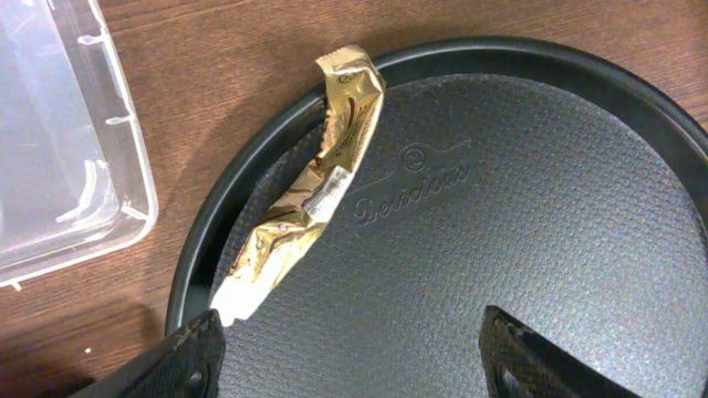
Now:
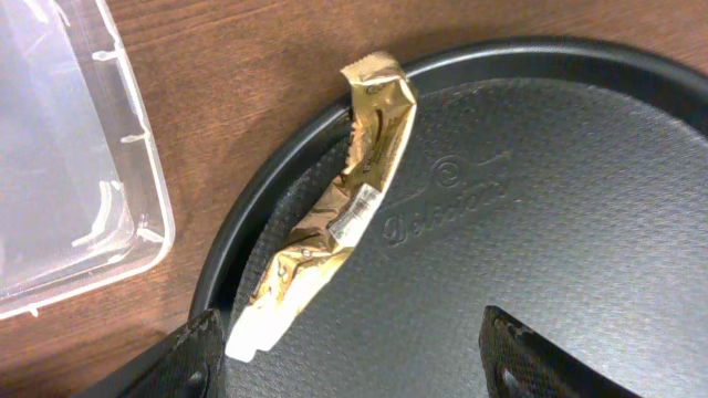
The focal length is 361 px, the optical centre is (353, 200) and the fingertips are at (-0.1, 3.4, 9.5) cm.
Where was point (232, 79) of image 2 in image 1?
[215, 66]
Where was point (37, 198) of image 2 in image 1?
[22, 175]
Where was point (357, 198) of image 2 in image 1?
[330, 179]
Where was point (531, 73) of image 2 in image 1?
[490, 70]
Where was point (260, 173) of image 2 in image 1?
[240, 155]
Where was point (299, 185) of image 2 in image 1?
[277, 167]
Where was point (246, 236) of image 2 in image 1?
[226, 214]
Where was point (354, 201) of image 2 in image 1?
[327, 182]
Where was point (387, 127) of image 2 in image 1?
[358, 114]
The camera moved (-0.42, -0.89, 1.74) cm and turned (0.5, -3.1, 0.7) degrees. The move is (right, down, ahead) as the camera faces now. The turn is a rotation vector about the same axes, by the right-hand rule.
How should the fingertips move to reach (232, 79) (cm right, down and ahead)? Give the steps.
Match in image 1: (215, 66)
Lens distortion: small
With the camera's turn undone = (215, 66) rotated by (-0.5, 3.1, -0.7) degrees = (236, 74)
Shift in y = 74 - 79 = -5 px, too small to triangulate
Depth ≈ 20.5 cm
Right of the camera = (x - centre x) * depth / focal length = (232 - 353) * 20.5 / 361 = -6.9 cm
Down from the camera = (y - centre y) * depth / focal length = (79 - 200) * 20.5 / 361 = -6.9 cm
From the fingertips = (right, down, depth) - fingertips = (-6.9, -6.9, 20.5) - (-0.1, 3.4, 9.5) = (-6.8, -10.3, 11.0) cm
Between the fingers? no
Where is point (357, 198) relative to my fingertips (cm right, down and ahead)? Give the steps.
Match in image 1: (330, 179)
Lens distortion: small
With the camera's turn undone = (330, 179) rotated by (-0.5, 3.1, -0.7) degrees = (349, 182)
Shift in y = 182 - 198 = -16 px
Pixels from centre = 182 - 200 = -18 px
Depth = (focal length * move down - pixels from centre * move ahead) / shift = (361 * (-0.89) - (-18) * 1.74) / (-16) = (-321.29 - (-31.32)) / (-16) = -289.97 / (-16) = 18.1 cm
Right of the camera = (x - centre x) * depth / focal length = (357 - 353) * 18.1 / 361 = 0.2 cm
Down from the camera = (y - centre y) * depth / focal length = (198 - 200) * 18.1 / 361 = -0.1 cm
From the fingertips = (right, down, depth) - fingertips = (0.2, -0.1, 18.1) - (-0.1, 3.4, 9.5) = (0.3, -3.5, 8.6) cm
Between the fingers? no
